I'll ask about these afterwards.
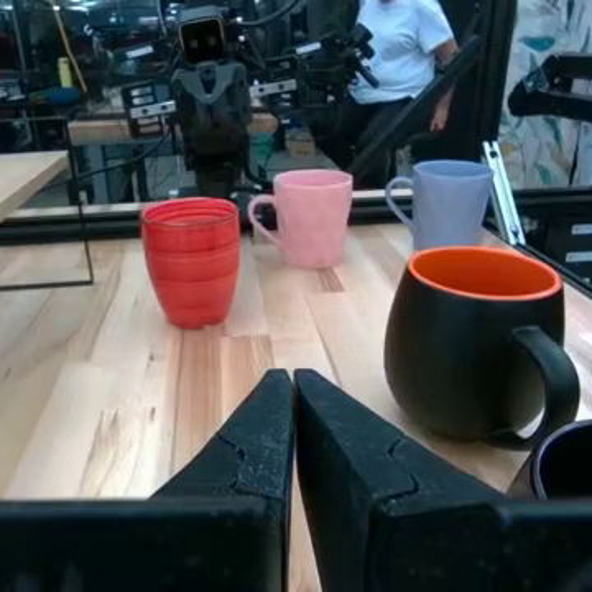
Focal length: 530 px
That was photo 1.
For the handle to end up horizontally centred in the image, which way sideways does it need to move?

left

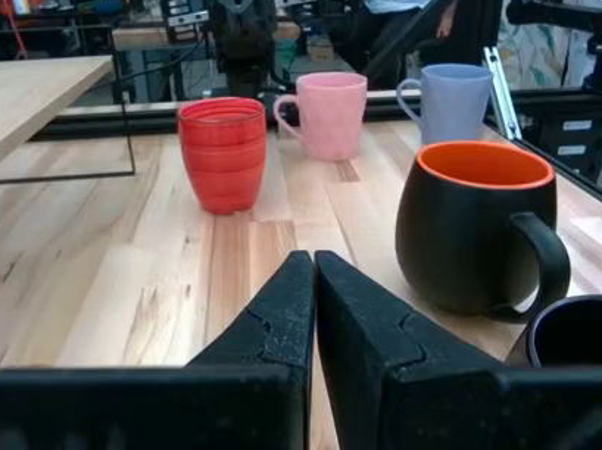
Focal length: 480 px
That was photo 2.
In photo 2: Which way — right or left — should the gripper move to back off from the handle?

left

